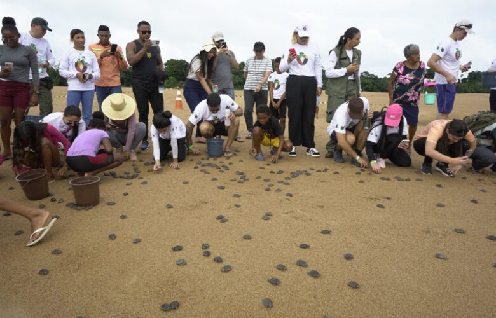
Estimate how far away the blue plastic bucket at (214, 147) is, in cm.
554.5
